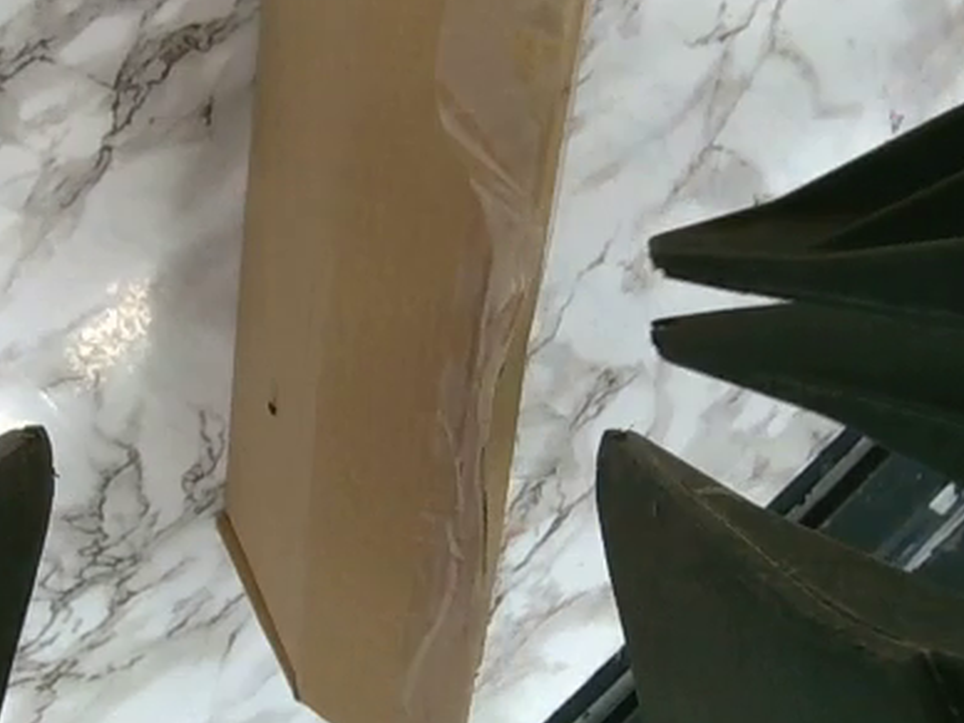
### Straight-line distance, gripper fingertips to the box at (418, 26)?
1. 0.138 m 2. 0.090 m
2. 0.090 m

